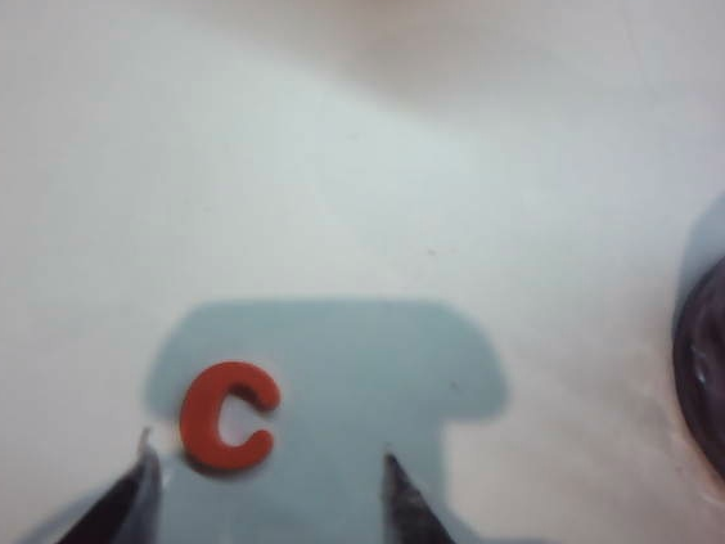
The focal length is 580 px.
Q1. how far left-right is the dark textured holder near (707,371) relative to the hand
A1. Right by 90 millimeters.

Q2. Quick check: fingertips to the dark textured holder near (707,371), along the approach axis, how far?
A2. 31 millimeters.

